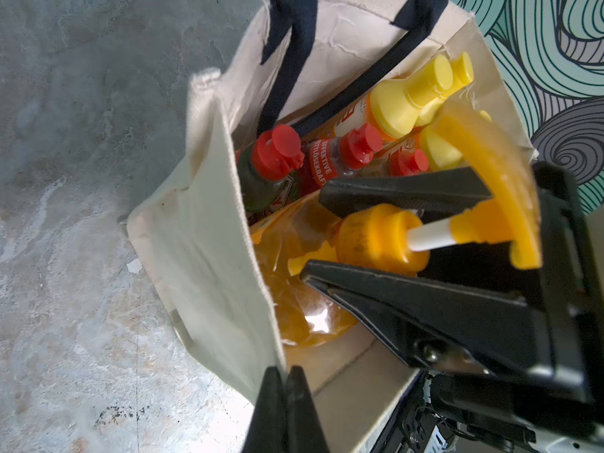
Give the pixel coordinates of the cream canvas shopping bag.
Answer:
(205, 235)

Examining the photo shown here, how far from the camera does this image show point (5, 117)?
0.763 ft

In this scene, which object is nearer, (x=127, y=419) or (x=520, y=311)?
(x=520, y=311)

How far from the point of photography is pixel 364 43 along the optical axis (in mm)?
227

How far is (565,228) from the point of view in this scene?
11.8cm

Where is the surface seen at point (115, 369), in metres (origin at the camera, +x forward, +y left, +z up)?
(0.239, 0.190, -0.136)

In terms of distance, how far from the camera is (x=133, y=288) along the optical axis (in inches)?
10.34

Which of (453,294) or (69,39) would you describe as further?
(69,39)

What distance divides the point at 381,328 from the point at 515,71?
1.874ft

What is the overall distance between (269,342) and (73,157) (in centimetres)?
30.7

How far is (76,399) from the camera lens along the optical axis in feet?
0.718

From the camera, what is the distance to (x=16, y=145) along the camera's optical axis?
0.233m

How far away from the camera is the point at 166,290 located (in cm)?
27.4

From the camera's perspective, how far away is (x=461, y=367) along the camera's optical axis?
0.363 feet

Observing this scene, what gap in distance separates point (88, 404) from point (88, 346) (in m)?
0.050

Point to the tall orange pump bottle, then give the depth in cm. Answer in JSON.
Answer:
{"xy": [378, 239], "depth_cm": 11.2}

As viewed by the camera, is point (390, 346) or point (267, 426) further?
point (390, 346)

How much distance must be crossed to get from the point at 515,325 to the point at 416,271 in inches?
1.38

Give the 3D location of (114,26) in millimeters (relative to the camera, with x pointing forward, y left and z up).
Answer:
(313, 244, 243)
